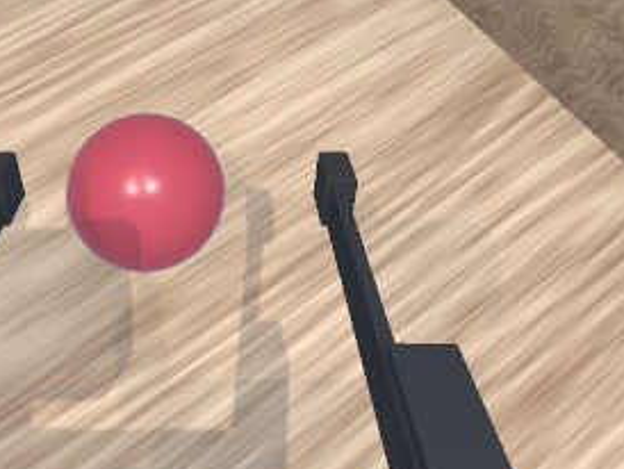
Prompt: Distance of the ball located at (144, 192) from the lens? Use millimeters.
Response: 192

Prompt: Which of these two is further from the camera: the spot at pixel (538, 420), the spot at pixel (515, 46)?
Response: spot at pixel (515, 46)

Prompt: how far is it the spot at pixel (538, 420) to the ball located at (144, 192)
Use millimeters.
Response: 188

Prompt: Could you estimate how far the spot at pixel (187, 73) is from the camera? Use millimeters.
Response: 279

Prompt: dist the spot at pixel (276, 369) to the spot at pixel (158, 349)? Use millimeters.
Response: 51

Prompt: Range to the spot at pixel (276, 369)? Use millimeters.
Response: 249

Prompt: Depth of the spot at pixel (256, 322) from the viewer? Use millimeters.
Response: 253

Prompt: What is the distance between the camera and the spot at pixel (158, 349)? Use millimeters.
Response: 241

